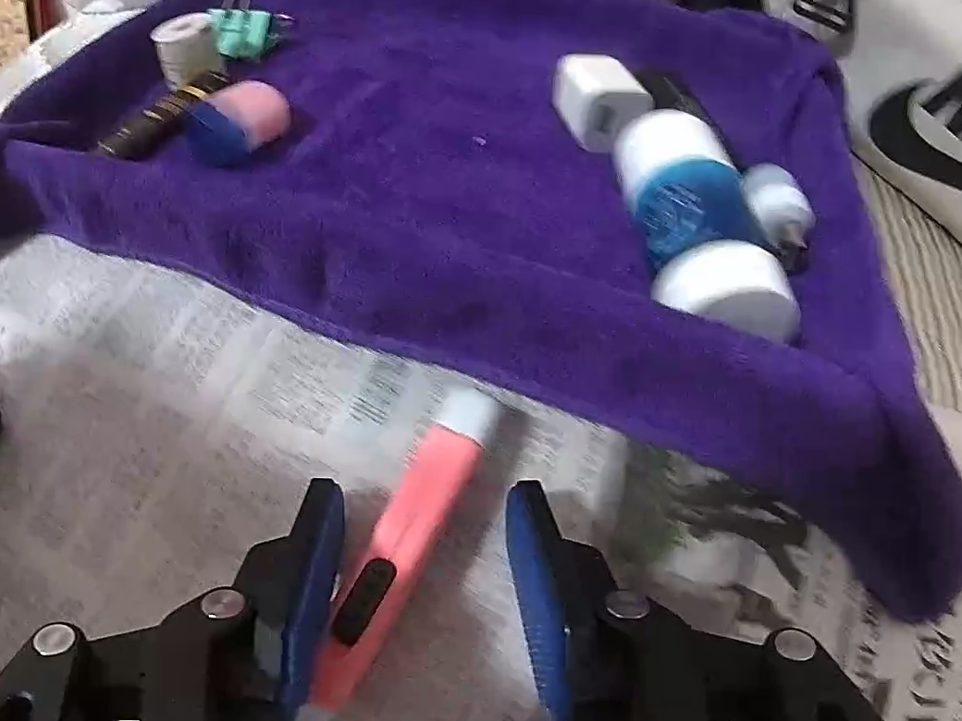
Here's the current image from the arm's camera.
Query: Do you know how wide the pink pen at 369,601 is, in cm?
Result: about 1.3 cm
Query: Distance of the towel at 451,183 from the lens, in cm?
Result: about 18.5 cm
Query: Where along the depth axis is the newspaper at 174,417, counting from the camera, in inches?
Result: about 5.6 in
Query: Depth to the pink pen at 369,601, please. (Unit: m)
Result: about 0.107 m
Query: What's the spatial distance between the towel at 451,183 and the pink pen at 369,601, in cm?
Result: about 13.4 cm
